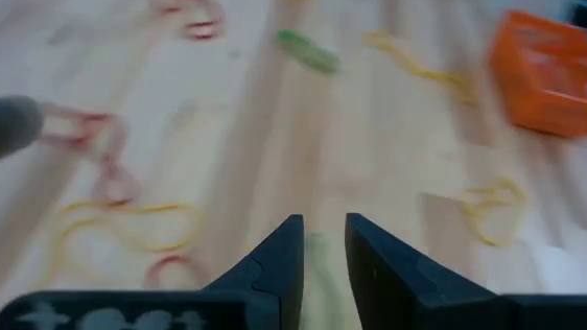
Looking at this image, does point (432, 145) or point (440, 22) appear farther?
point (440, 22)

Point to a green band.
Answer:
(315,286)

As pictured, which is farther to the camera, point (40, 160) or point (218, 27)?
point (218, 27)

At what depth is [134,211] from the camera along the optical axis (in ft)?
0.754

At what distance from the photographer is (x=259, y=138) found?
0.288 metres

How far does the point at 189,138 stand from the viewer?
0.274m

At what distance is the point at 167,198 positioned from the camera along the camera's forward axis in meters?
0.240

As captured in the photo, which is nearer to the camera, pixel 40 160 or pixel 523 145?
pixel 40 160

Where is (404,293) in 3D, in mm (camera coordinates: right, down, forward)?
(21, 24, 62)

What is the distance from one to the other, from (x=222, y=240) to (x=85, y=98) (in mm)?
167

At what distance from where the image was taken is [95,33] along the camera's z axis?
0.321 metres

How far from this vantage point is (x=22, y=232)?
0.682 feet

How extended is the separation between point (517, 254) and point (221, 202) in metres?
0.241

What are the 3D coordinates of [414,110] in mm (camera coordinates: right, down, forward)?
(125, -57, 350)

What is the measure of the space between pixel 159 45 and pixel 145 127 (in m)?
0.105

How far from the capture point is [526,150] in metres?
0.348

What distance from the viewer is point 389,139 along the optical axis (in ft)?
1.041

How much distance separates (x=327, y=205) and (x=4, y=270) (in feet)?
0.680
